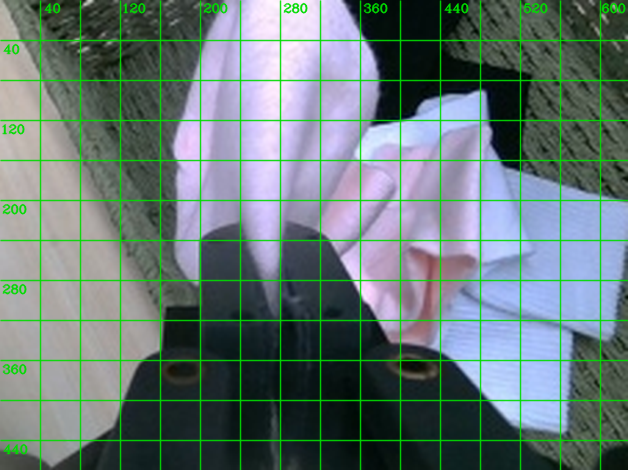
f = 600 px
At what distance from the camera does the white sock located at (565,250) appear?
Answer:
It's about 31 cm away.
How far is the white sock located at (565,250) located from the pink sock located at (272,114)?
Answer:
Looks like 24 cm.
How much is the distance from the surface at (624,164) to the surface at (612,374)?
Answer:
Estimated: 10 cm.
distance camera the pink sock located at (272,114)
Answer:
Around 11 cm.
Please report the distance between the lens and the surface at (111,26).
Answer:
29 cm or so.
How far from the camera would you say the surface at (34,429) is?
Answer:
It's 30 cm away.
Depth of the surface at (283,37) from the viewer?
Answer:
I'd say 12 cm.
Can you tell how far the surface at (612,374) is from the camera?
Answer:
The depth is 32 cm.
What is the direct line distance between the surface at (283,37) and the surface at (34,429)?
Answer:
Roughly 28 cm in a straight line.
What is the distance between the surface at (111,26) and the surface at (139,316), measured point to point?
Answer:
About 15 cm.
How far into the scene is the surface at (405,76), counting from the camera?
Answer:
It's 31 cm away.
